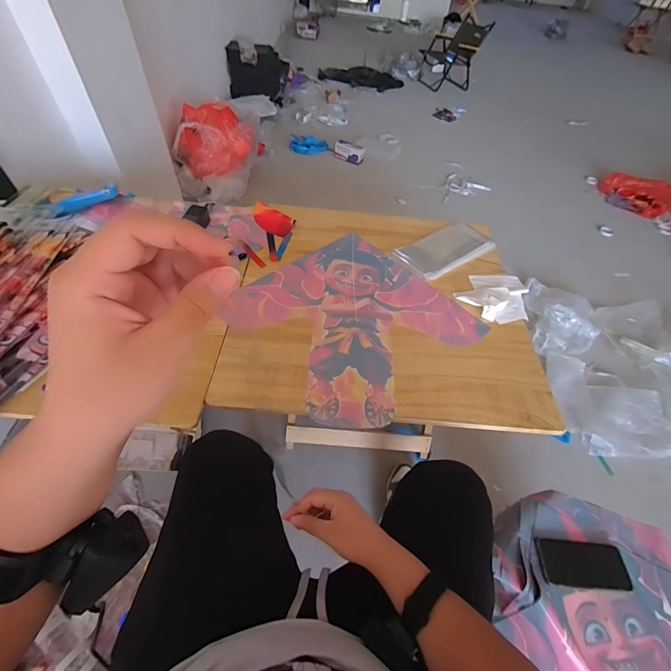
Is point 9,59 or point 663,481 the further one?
point 663,481

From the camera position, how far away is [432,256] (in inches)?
40.10

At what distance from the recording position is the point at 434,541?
0.60m

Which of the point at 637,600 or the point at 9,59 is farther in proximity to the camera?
the point at 9,59

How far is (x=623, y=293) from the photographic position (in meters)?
1.57

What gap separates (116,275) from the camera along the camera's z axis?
0.17 metres

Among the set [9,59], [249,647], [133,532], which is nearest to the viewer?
[133,532]

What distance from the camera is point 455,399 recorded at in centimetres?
74.1

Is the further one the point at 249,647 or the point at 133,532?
the point at 249,647

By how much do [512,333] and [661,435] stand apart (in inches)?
34.35

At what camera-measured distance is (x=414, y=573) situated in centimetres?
40.8

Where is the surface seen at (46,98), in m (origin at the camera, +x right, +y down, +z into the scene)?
(-0.991, -0.813, 1.146)

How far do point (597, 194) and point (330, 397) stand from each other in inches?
100.37

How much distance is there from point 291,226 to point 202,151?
3.939ft

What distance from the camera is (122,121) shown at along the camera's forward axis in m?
1.32

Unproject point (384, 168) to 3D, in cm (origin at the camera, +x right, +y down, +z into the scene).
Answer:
(34.7, -118.9, 237.1)

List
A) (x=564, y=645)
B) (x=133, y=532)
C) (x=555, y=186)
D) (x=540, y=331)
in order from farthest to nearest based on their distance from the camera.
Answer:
(x=555, y=186) → (x=540, y=331) → (x=564, y=645) → (x=133, y=532)

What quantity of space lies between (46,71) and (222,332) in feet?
3.69

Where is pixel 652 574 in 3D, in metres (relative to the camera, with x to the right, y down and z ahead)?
(0.608, 0.457, 0.639)

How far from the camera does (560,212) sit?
81.84 inches

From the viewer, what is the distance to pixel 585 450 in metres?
1.23

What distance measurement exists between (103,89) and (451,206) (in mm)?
1816

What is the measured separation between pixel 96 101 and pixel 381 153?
182.1 cm
